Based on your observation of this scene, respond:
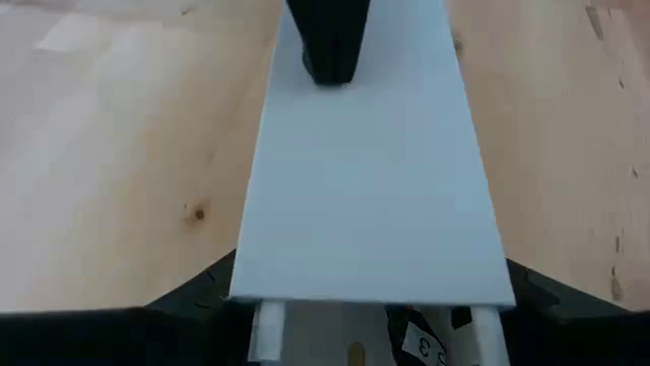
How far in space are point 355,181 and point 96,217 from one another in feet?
0.379

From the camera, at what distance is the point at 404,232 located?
0.071 meters

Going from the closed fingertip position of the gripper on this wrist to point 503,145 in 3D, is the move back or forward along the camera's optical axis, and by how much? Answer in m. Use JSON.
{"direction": "forward", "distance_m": 0.036}

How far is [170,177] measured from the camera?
14.2 centimetres

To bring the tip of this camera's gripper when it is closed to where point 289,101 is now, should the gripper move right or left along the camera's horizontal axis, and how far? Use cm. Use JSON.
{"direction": "left", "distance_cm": 2.1}

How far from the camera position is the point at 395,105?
91mm

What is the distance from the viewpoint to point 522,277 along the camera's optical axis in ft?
0.231

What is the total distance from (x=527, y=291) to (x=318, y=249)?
43 mm

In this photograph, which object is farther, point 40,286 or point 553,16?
point 553,16

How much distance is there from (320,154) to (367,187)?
1.5 centimetres

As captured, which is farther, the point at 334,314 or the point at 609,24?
the point at 609,24

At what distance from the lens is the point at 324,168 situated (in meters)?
0.079

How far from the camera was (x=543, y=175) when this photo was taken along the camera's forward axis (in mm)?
137

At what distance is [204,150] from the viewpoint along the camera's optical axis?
5.83 inches

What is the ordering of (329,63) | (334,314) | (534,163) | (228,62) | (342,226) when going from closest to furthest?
1. (342,226)
2. (329,63)
3. (334,314)
4. (534,163)
5. (228,62)

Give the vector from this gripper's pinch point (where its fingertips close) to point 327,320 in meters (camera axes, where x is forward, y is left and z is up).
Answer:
(0.003, 0.010, -0.027)

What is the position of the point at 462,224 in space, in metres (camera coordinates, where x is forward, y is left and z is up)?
(0.072, -0.030, -0.008)

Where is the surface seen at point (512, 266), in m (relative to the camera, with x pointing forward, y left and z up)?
(0.076, -0.043, -0.019)

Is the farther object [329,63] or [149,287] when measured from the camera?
[149,287]

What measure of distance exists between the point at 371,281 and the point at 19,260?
14.0 centimetres

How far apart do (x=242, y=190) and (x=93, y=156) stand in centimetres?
7.4

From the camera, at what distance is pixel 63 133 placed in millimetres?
156

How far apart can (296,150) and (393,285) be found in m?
0.039

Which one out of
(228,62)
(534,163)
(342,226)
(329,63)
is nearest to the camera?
(342,226)

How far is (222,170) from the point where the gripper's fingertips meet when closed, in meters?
0.069

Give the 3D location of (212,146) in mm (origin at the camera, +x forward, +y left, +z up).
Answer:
(149, 52, 18)

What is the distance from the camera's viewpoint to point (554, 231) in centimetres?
12.5
